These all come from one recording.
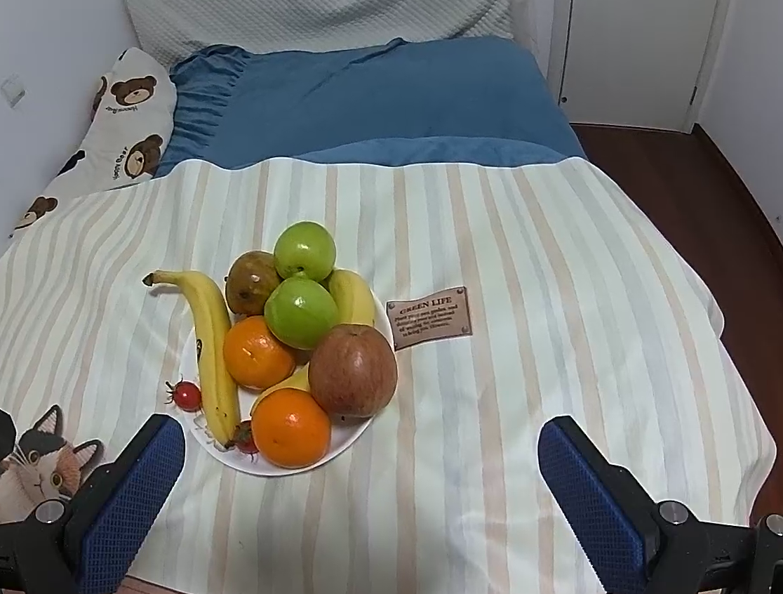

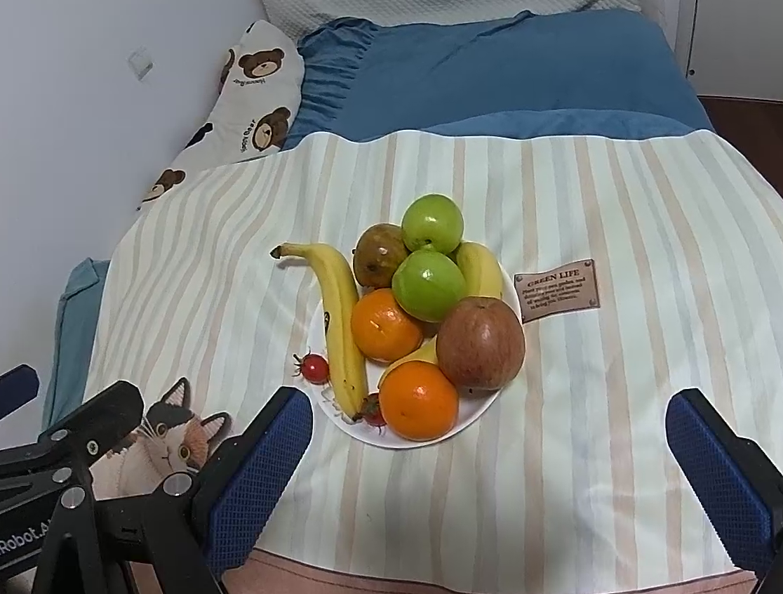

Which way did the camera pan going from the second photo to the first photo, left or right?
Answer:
right
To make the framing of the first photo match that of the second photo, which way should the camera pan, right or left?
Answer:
left
